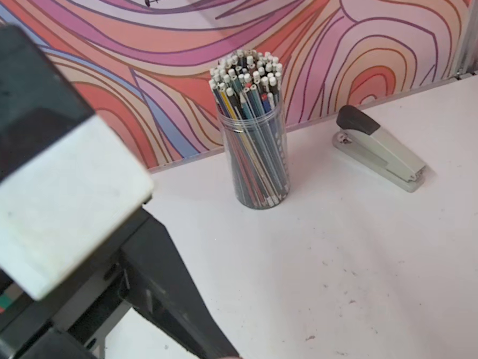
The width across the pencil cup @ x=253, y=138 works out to 7.6 centimetres.
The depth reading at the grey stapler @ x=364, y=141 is 53.0 centimetres.
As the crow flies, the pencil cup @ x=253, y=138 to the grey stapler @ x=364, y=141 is 18.8 centimetres.
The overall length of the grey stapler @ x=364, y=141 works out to 14.4 centimetres.
